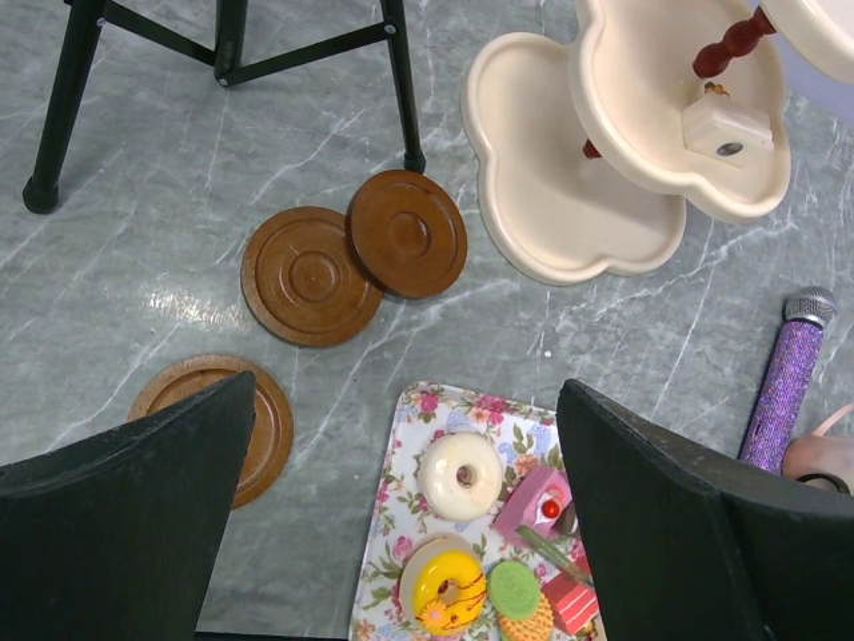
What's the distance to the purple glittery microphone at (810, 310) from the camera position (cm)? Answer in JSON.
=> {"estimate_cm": 59.8}
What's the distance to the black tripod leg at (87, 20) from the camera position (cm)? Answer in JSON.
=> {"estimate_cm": 24.0}
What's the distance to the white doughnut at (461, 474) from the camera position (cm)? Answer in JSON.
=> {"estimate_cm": 42.4}
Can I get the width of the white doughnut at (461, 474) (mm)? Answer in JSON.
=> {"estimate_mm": 67}
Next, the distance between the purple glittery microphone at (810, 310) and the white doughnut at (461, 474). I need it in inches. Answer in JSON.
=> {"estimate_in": 18.6}
